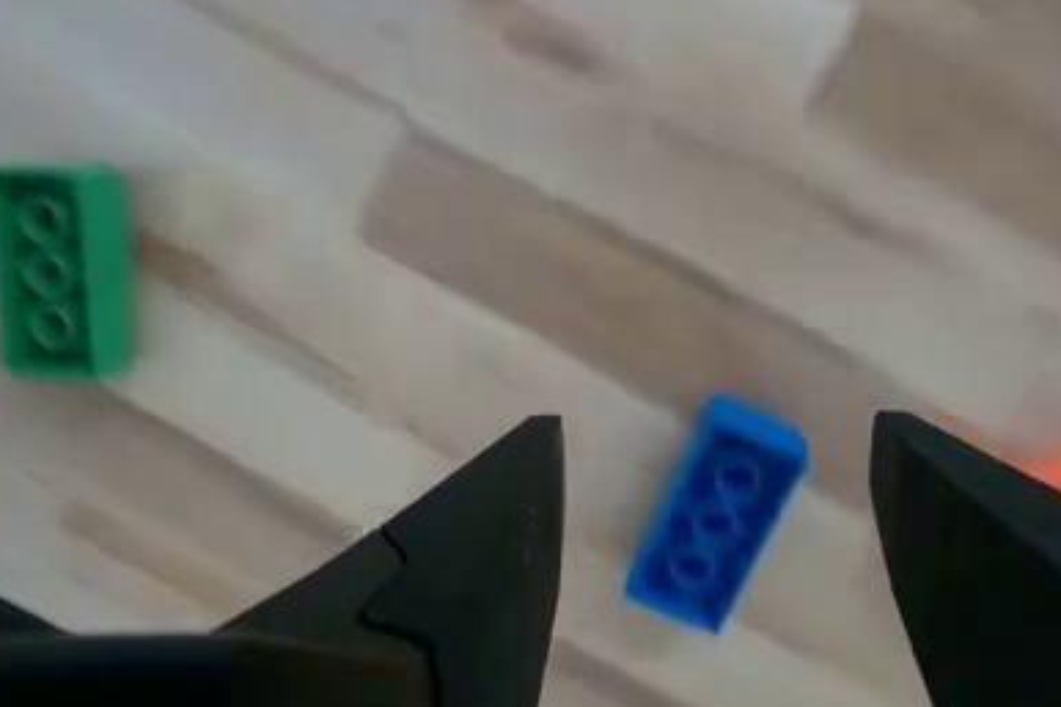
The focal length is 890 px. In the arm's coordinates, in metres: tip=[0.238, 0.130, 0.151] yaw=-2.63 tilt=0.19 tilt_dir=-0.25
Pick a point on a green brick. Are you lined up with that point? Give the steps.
Green brick: at (53, 273)
Spot straight below the gripper: (756, 236)
Offset right in the picture: about -0.209 m
Offset up in the picture: about -0.011 m
Picture right, in the arm's axes = (cos(yaw), sin(yaw)) = (cos(-2.63), sin(-2.63)) = (-0.872, -0.490)
Picture up, in the arm's axes = (-sin(yaw), cos(yaw)) = (0.490, -0.872)
Move = offset right * picture right + offset up * picture up = -0.209 * (-0.872, -0.490) + (-0.011) * (0.490, -0.872) = (0.177, 0.112) m
New position = tip + move = (0.238, 0.130) + (0.177, 0.112) = (0.415, 0.242) m
Length of the move = sqrt(0.177^2 + 0.112^2) = 0.209 m
Lined up (within 0.02 m)? 0.209 >= 0.02, so no
